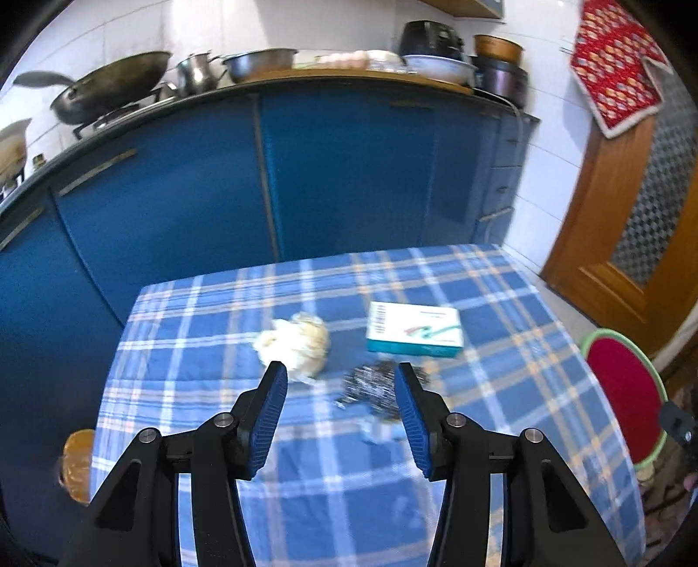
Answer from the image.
Can you tell how much farther the camera is from the surface at <251, 165> than from the surface at <187, 151>, in centimeters?
Answer: Around 8.2 centimeters.
Find the difference in distance from the camera, the surface at <391, 251> versus the surface at <196, 295>. Give it in centimeters.
Answer: Around 5.5 centimeters.
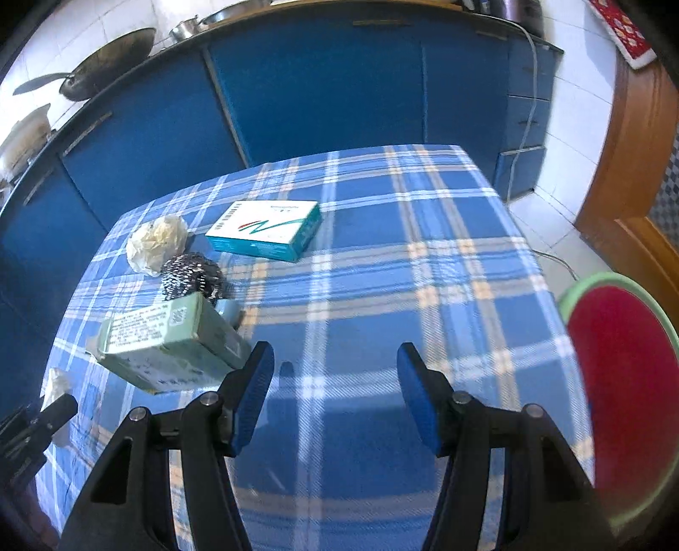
Can you tell how much farther the camera is from the surface at <239, 146> than from the surface at <418, 164>, in centimeters?
Answer: Around 21.5 centimeters.
Find the difference in distance from the camera, the surface at <276, 152> versus the surface at <194, 159>. Give it in centimeters.
Answer: Around 6.8 centimeters.
